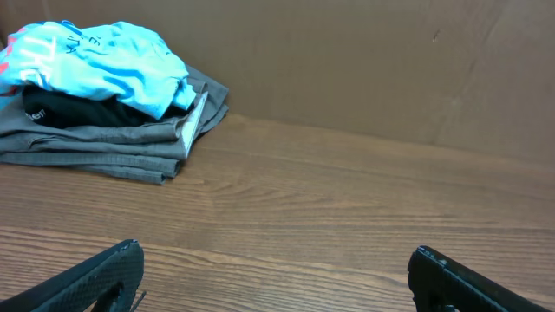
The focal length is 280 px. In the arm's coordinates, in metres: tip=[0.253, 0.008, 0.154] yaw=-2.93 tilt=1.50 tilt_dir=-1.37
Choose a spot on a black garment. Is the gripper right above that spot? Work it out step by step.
Black garment: at (61, 111)
Where the gripper would land: below the image
Offset right in the image ≈ -0.259 m
Offset up in the image ≈ 0.261 m
Image right, in the arm's axes = (cos(yaw), sin(yaw)) = (cos(-2.93), sin(-2.93)) = (-0.978, -0.210)
Image up, in the arm's axes = (-sin(yaw), cos(yaw)) = (0.210, -0.978)
Move = offset right * image right + offset up * image up = -0.259 * (-0.978, -0.210) + 0.261 * (0.210, -0.978) = (0.308, -0.201) m
Target = tip + move = (0.253, 0.008) + (0.308, -0.201) = (0.561, -0.193) m
Length of the move = sqrt(0.308^2 + (-0.201)^2) = 0.368 m
Lined up (within 0.02 m)? 0.368 >= 0.02, so no
